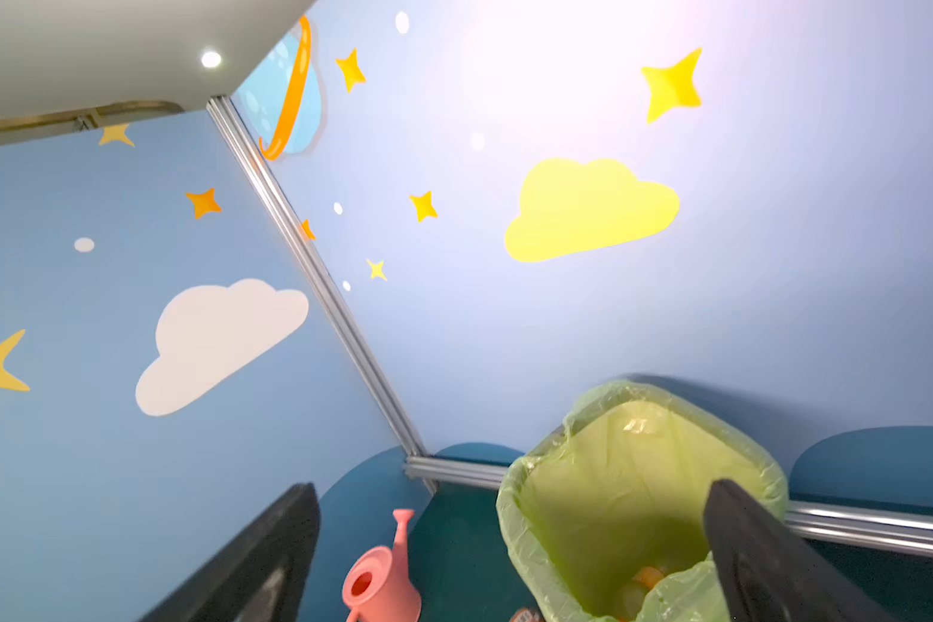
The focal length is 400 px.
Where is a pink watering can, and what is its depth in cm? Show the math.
Position in the image: (380, 595)
Endpoints: (343, 584), (411, 583)
Size in pixels = sqrt((411 - 343)**2 + (584 - 583)**2) = 68 px
Real size ~ 11.6 cm
Depth = focal length * real size / size in pixels = 400 * 11.6 / 68 = 68.2 cm
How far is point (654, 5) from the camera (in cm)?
39.1
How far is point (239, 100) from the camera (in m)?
0.716
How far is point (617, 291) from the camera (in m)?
0.560
